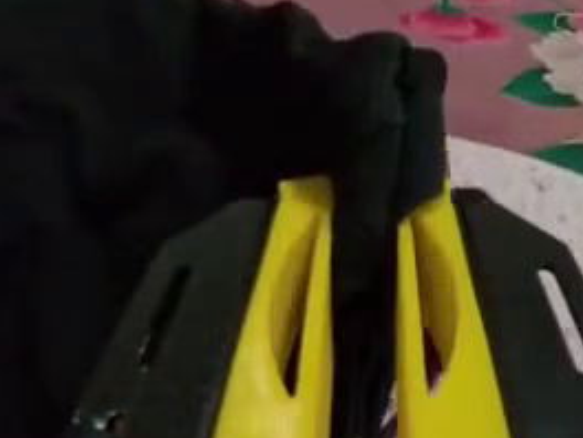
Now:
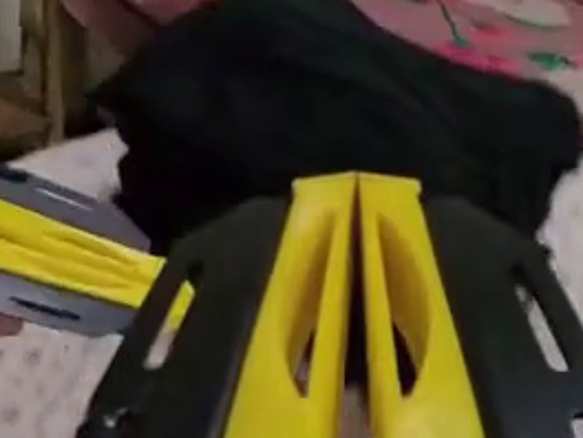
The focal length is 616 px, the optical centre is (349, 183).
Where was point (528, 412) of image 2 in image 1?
on the gripper
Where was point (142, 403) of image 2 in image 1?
on the gripper
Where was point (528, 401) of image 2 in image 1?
on the gripper
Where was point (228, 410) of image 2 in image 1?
on the gripper
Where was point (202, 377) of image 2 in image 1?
on the gripper
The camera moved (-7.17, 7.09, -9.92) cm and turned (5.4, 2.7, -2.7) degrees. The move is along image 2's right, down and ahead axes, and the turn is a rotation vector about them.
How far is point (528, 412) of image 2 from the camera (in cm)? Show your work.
In image 1: it moves with the camera, so can't triangulate
Depth by eye: about 7.3 cm
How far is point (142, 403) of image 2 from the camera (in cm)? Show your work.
In image 1: it moves with the camera, so can't triangulate
Depth by eye: about 7.4 cm
